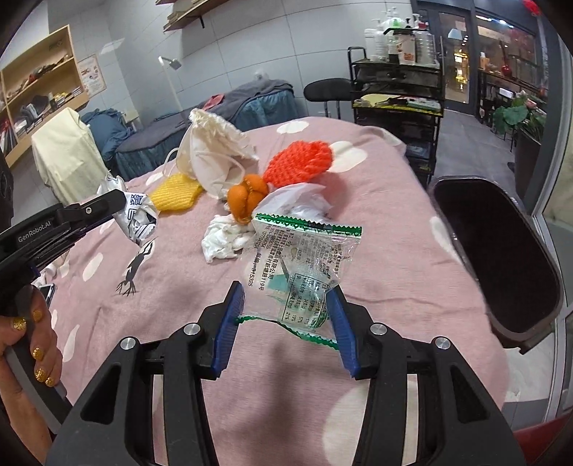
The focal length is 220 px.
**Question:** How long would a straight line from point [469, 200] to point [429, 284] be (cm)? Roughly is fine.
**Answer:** 33

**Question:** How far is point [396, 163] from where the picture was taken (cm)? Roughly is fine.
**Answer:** 28

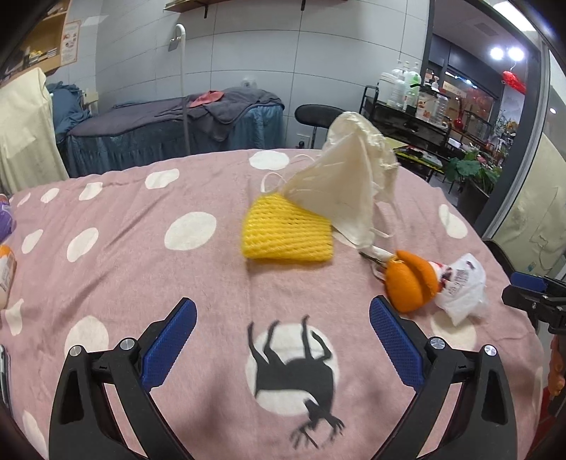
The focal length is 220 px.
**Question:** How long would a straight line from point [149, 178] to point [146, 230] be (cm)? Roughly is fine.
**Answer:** 16

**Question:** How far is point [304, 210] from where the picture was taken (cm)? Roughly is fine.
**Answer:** 24

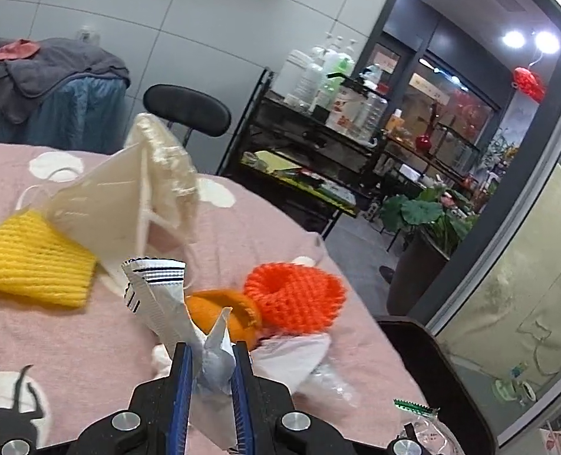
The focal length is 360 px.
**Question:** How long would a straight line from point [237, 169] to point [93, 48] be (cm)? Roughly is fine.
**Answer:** 72

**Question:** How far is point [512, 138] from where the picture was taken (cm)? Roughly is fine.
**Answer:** 391

